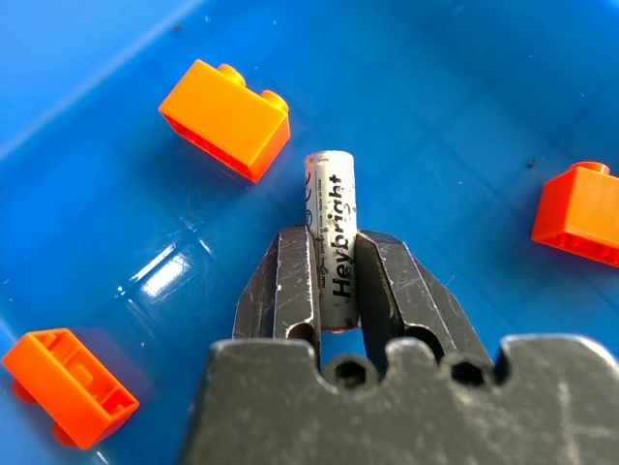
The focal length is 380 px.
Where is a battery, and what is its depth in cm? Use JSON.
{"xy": [332, 233], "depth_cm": 9.9}
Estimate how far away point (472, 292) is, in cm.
11.3
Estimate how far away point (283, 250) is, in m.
0.090
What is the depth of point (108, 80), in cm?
12.5
